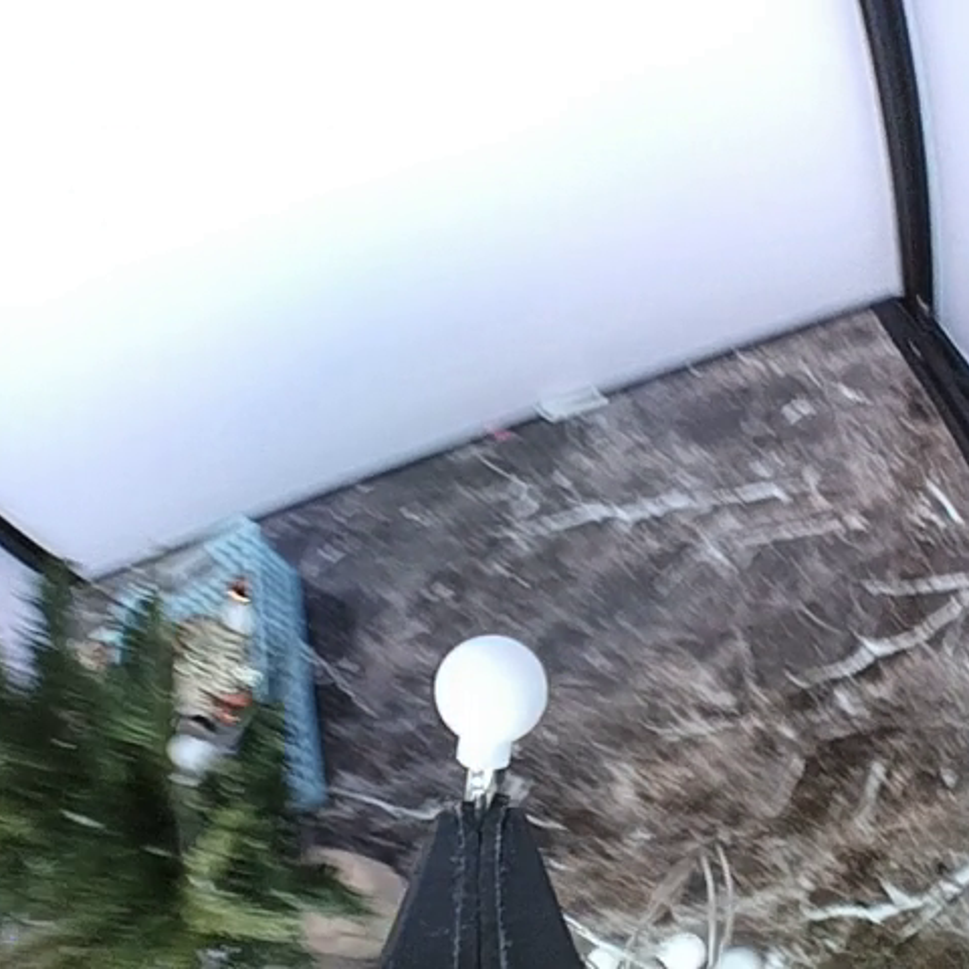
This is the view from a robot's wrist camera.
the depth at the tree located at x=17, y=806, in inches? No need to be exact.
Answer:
8 inches
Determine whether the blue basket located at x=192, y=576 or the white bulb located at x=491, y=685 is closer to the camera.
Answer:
The white bulb
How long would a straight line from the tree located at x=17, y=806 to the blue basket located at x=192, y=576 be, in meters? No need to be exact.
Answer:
0.52 meters
